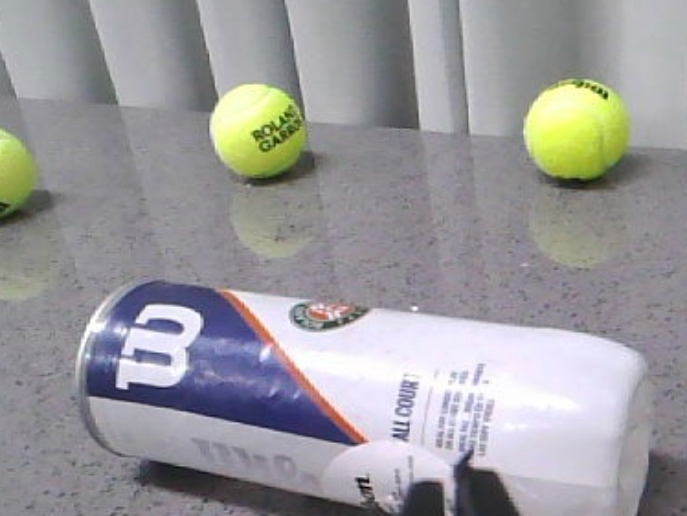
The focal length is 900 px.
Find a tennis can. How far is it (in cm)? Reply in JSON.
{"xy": [327, 399], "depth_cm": 30.8}
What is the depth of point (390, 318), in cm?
32.7
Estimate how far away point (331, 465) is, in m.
0.311
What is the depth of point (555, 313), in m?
0.462
